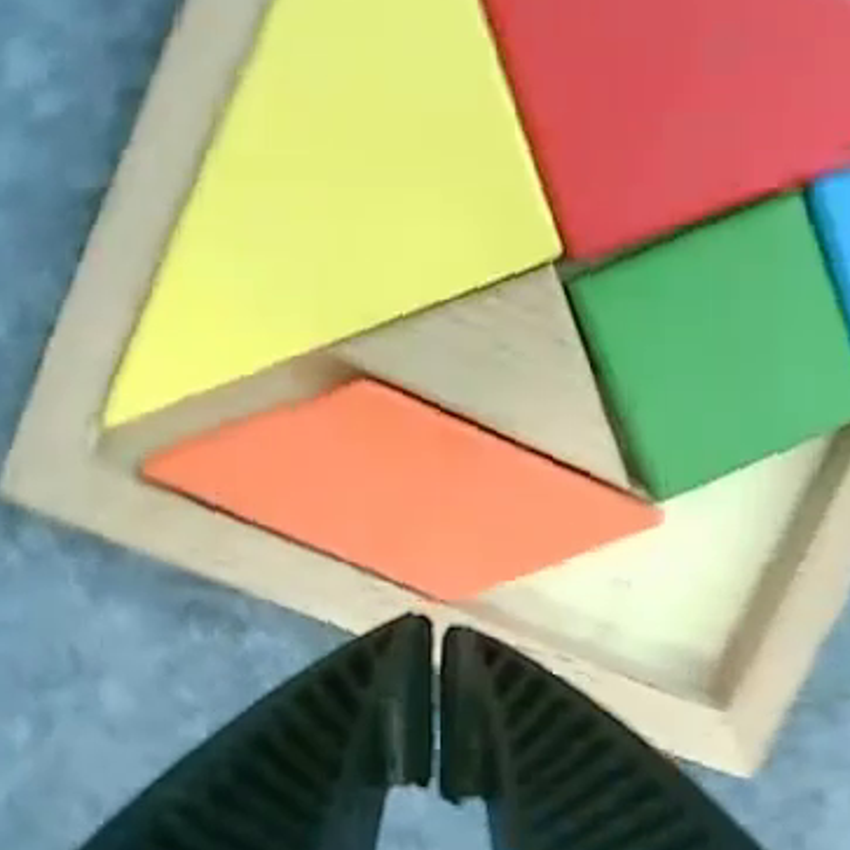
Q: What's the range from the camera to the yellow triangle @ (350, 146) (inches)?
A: 5.6 in.
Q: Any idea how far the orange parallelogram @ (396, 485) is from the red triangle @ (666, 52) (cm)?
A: 7.0 cm.
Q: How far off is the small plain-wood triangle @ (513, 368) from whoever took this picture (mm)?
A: 150 mm.
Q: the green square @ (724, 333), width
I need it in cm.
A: 3.6 cm.
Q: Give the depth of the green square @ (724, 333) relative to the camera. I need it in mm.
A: 150 mm.
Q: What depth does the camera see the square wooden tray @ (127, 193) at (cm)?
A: 14.3 cm.
